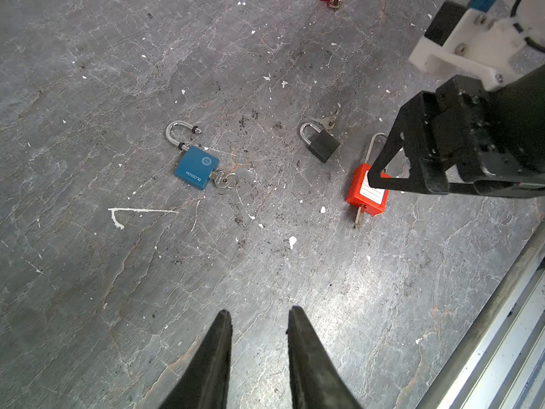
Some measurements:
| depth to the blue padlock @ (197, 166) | 9.5 inches |
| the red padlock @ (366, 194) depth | 10.4 inches |
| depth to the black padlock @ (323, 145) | 11.2 inches |
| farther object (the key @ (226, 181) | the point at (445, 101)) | the key @ (226, 181) |
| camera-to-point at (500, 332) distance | 11.1 inches |
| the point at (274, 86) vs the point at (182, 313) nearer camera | the point at (182, 313) |
